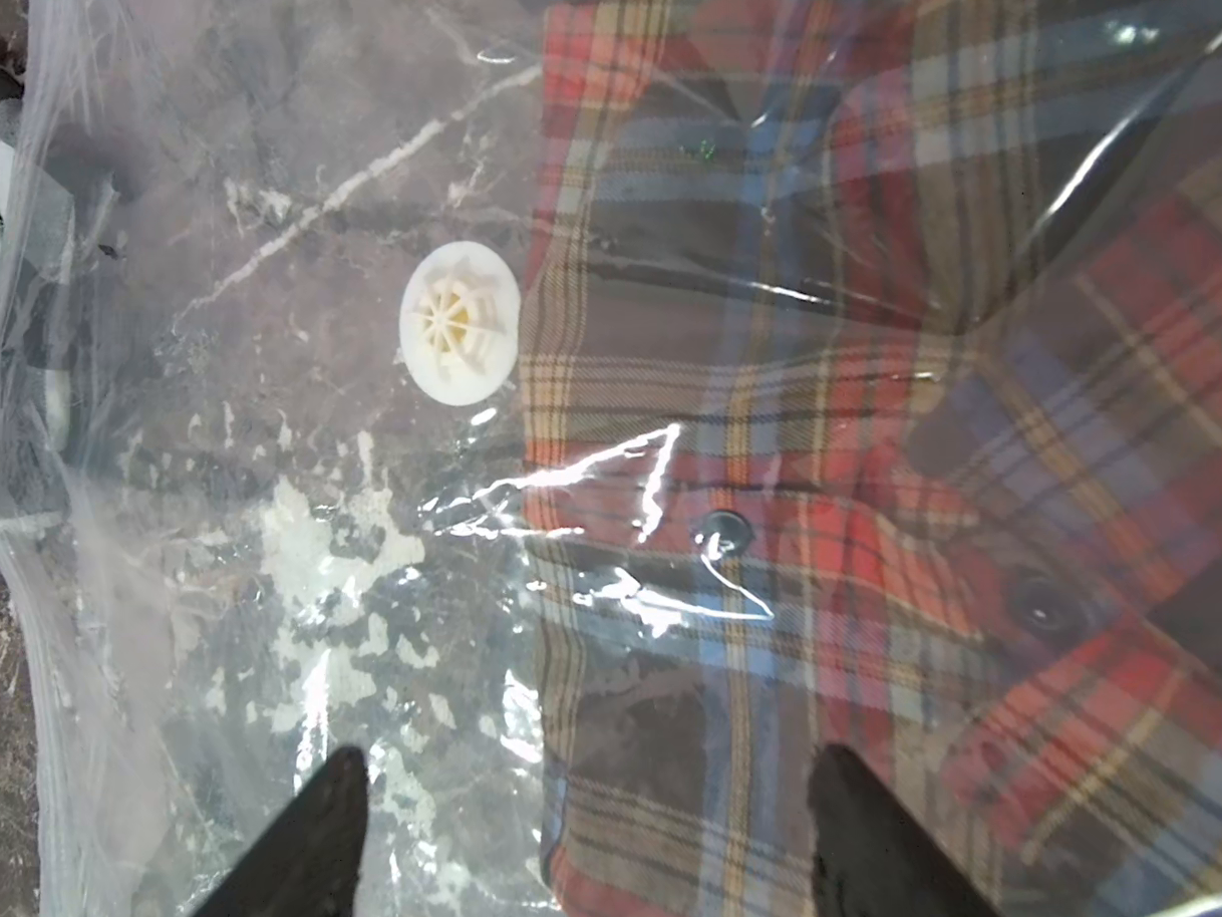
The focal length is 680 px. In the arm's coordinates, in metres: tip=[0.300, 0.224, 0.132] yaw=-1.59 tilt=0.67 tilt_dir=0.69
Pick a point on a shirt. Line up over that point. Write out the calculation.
Shirt: pixel (924, 247)
Going straight down, the gripper lands at: (774, 596)
Offset right in the picture ≈ 0.041 m
Offset up in the picture ≈ 0.083 m
Picture right, in the arm's axes = (cos(yaw), sin(yaw)) = (cos(-1.59), sin(-1.59)) = (-0.019, -1.000)
Picture up, in the arm's axes = (-sin(yaw), cos(yaw)) = (1.000, -0.019)
Move = offset right · picture right + offset up · picture up = 0.041 · (-0.019, -1.000) + 0.083 · (1.000, -0.019) = (0.082, -0.043) m
Goal = tip + move = (0.300, 0.224) + (0.082, -0.043) = (0.382, 0.181) m
Distance to move = √(0.082² + (-0.043)²) = 0.093 m
Lined up before the move (within 0.02 m)? 0.093 ≥ 0.02, so no
